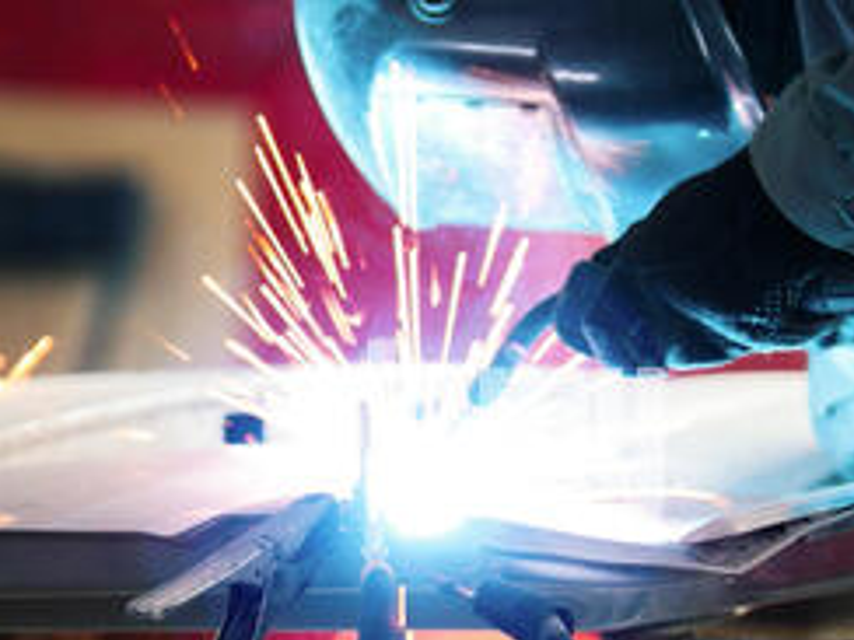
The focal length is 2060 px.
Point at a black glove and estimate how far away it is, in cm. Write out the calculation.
Position in the image: (698, 281)
Edges: (554, 326), (852, 257)
Apparent span = √((852 - 554)² + (326 - 257)²) = 306 px
Actual span ≈ 18.0 cm
Distance = focal length · actual span / apparent span = 2060 · 18.0 / 306 = 121.2 cm
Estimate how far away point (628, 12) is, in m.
1.287
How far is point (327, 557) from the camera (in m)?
1.152
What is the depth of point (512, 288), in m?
1.615
